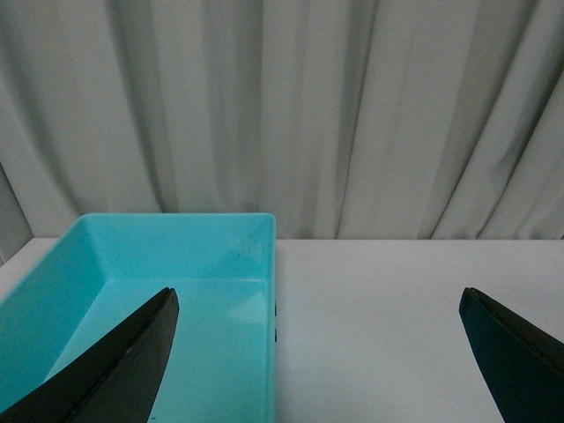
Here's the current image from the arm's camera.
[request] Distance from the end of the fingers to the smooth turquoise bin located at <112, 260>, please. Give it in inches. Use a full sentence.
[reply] Right now, the smooth turquoise bin located at <112, 260> is 17.0 in from the gripper tips.
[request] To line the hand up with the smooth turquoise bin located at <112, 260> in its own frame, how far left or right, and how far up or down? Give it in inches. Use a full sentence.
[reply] The in-plane displacement from the gripper axis to the smooth turquoise bin located at <112, 260> amounts to 9.2 in left and 8.4 in down.
